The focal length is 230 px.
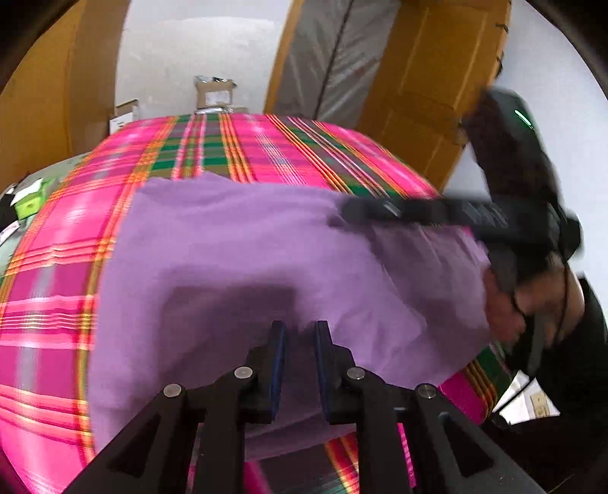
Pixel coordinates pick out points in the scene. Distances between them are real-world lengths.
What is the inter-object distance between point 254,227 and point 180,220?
58mm

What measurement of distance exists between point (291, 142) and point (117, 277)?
0.397m

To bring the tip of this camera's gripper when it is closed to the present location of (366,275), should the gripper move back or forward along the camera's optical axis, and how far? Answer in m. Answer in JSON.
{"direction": "forward", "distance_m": 0.037}

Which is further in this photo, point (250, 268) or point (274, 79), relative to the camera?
point (274, 79)

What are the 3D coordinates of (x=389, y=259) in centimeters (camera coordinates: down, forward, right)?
(-0.6, 19.1, 7.5)

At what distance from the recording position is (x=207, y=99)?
0.914 m

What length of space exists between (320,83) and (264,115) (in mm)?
1204

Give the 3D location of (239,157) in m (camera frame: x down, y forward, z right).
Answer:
(-0.162, 0.312, -0.092)

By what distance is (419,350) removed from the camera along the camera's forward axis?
0.460 ft

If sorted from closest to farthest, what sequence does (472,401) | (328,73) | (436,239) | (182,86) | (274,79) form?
(472,401) → (436,239) → (182,86) → (274,79) → (328,73)

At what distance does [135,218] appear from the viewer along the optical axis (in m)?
0.145

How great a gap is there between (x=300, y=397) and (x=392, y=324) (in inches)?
3.10

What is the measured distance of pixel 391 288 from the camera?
0.170m

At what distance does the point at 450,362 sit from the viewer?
138 mm

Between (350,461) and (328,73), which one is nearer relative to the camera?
(350,461)

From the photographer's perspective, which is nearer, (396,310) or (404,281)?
(396,310)

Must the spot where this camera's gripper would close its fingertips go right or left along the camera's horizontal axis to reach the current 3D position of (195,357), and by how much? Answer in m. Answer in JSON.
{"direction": "left", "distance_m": 0.054}

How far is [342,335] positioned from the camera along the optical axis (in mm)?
129

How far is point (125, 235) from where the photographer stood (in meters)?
0.134

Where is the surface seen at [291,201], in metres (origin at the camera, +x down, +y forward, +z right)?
(-0.054, 0.187, -0.009)

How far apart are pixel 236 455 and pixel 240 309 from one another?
9.0 centimetres

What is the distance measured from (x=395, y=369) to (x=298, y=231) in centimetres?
11.9

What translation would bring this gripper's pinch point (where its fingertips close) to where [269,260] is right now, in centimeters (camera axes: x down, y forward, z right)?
(-3.9, 2.0, -2.1)

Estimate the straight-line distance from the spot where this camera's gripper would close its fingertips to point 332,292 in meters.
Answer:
0.032

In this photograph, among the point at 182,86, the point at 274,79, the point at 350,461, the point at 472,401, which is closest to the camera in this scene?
the point at 350,461

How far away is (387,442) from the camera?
0.144 feet

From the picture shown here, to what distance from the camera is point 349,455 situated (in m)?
0.096
